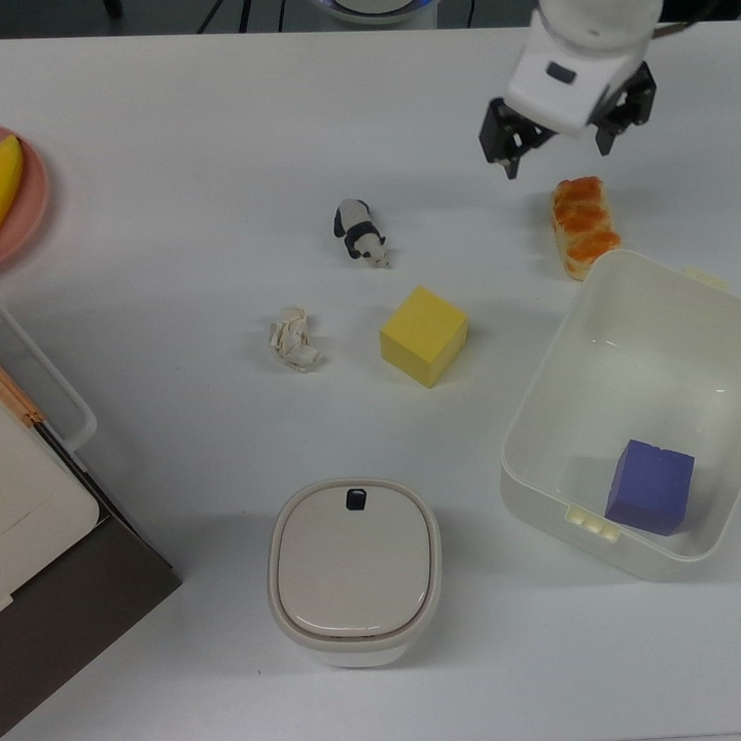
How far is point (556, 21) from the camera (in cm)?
64.5
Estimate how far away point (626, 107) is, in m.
0.825
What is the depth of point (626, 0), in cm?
59.9
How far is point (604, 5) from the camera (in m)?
0.604
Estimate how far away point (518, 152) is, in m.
0.812
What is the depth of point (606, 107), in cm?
73.3
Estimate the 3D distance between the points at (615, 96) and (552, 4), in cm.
11.2
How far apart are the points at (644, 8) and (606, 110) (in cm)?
12.6
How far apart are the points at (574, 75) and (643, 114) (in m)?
0.179
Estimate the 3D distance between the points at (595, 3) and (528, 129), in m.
0.200
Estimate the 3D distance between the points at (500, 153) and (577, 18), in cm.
18.7
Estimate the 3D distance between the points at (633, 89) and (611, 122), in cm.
3.4
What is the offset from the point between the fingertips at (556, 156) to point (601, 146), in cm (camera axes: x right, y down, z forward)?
4.3, -1.0, 0.0
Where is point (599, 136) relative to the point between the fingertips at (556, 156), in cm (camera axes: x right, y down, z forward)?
4.0, -1.9, -0.3
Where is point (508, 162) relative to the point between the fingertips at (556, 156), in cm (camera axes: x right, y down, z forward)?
-4.7, 1.2, -3.2
